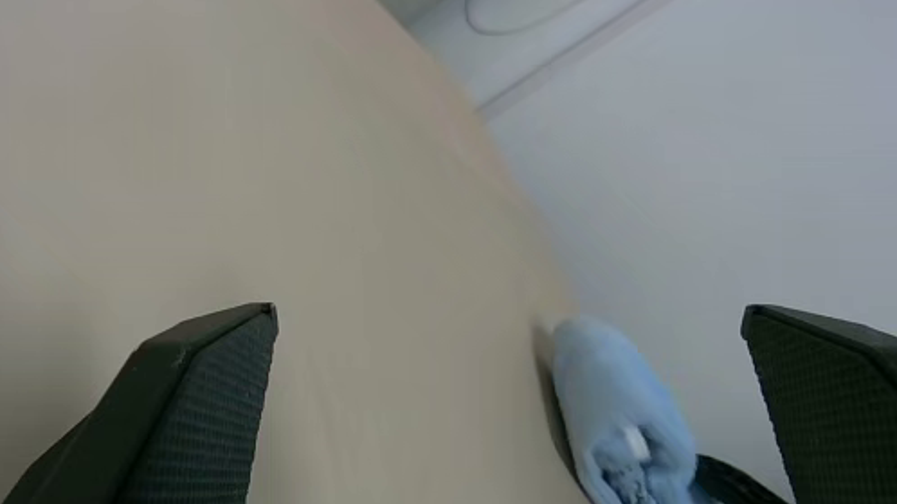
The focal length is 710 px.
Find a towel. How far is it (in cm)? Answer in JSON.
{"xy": [634, 447], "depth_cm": 43.0}
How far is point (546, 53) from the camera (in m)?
0.969
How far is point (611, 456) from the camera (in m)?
0.435
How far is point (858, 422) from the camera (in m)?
0.076
